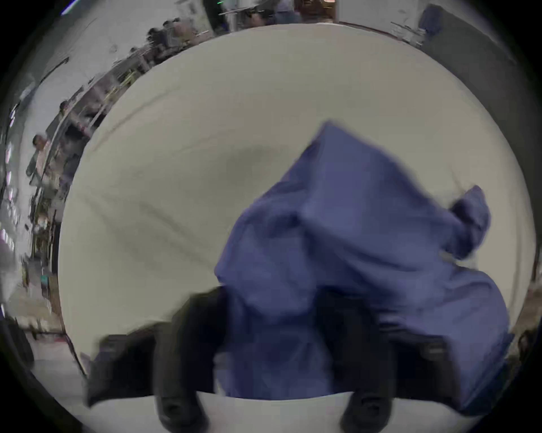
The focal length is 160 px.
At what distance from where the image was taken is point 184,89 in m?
0.270
